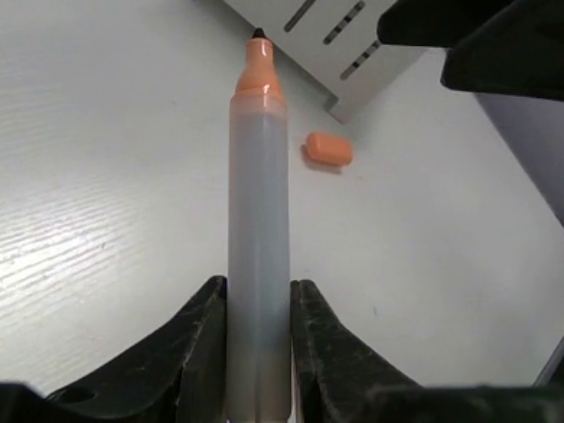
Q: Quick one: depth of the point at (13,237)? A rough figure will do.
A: Along the camera's viewing axis, the point at (13,237) is 30 centimetres out.
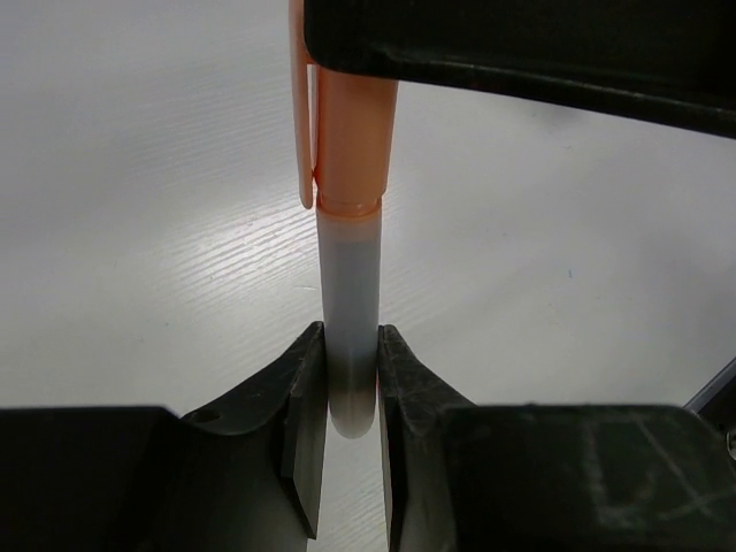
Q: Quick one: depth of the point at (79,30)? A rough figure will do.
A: Along the camera's viewing axis, the point at (79,30) is 29 centimetres out.
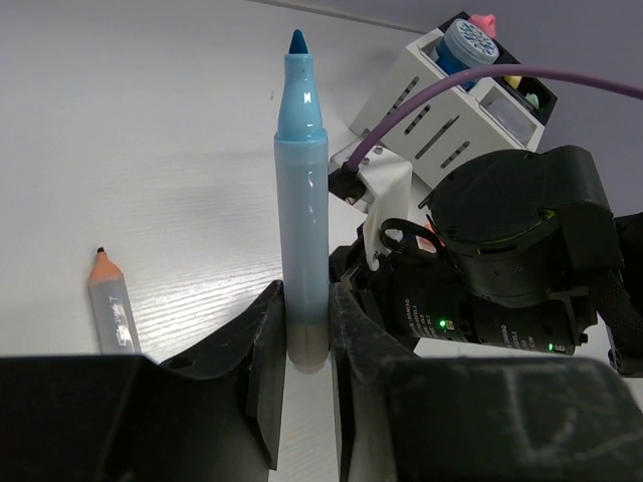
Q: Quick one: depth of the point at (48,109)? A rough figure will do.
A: Along the camera's viewing axis, the point at (48,109) is 34 centimetres out.
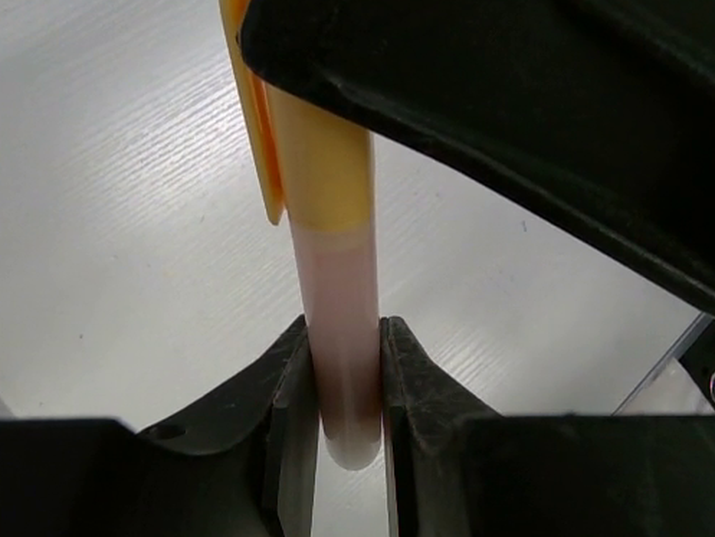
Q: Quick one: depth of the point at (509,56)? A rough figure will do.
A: Along the camera's viewing axis, the point at (509,56) is 8 centimetres out.
